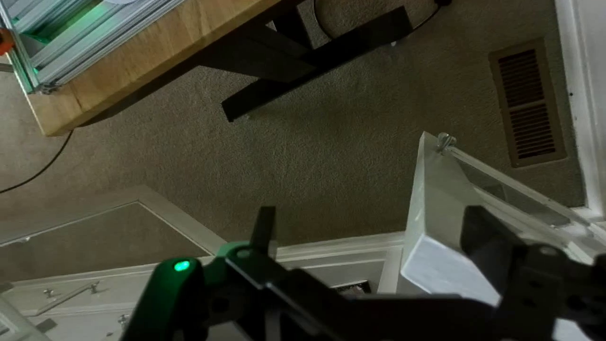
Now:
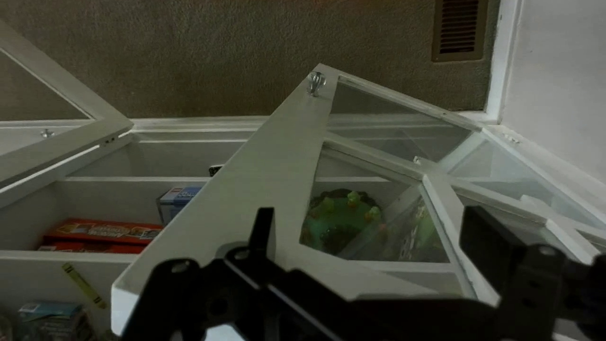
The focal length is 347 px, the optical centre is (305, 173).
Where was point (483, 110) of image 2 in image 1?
[584, 205]
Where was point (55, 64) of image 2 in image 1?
[190, 218]
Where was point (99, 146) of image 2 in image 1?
hidden
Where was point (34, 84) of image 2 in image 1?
[174, 232]
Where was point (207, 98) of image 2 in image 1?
[306, 227]
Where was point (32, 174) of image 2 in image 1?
hidden
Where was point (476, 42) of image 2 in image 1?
[556, 144]
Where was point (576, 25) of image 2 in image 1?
out of view
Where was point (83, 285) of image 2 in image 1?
out of view
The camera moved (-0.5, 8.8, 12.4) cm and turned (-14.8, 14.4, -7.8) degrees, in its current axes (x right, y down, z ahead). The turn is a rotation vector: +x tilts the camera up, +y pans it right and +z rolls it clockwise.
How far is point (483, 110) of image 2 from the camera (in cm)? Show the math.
Match in image 1: (584, 205)
Lens distortion: small
Without the rotation = (584, 205) rotated by (14.8, -14.4, 7.8) degrees = (462, 143)
Shift in y = 143 − 110 = 33 px
Pixels from centre = 143 − 173 = -30 px
Depth = (focal length × move down − pixels from centre × move ahead) / shift = (347 × 8.8 − (-30) × 12.4) / 33 = (3053.6 − (-372)) / 33 = 3425.6 / 33 = 103.8 cm
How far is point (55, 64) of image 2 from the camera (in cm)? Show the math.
Match in image 1: (190, 218)
Lens distortion: small
Without the rotation = (190, 218) rotated by (14.8, -14.4, 7.8) degrees = (81, 103)
Shift in y = 103 − 64 = 39 px
Pixels from centre = 103 − 173 = -70 px
Depth = (focal length × move down − pixels from centre × move ahead) / shift = (347 × 8.8 − (-70) × 12.4) / 39 = (3053.6 − (-868)) / 39 = 3921.6 / 39 = 100.6 cm
